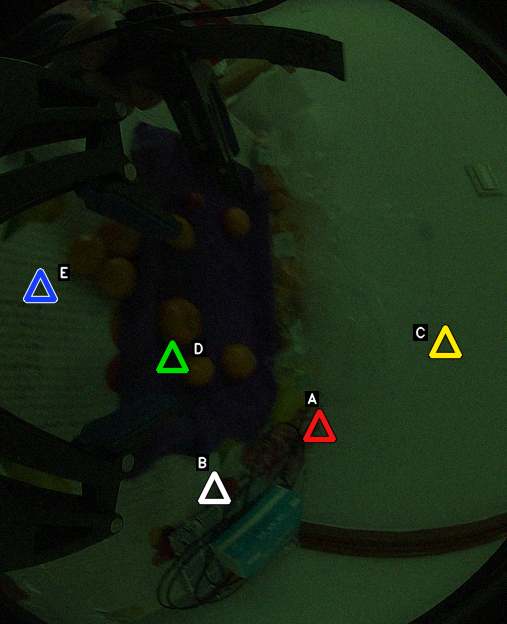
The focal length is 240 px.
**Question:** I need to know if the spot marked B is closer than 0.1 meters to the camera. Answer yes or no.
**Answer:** No.

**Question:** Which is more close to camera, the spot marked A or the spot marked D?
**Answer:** spot marked D

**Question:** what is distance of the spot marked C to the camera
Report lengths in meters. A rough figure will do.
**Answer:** 0.33

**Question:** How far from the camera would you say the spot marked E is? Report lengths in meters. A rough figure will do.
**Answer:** 0.14

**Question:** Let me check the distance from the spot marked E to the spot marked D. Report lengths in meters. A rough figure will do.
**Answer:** 0.15

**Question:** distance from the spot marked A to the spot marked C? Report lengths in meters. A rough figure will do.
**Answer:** 0.31

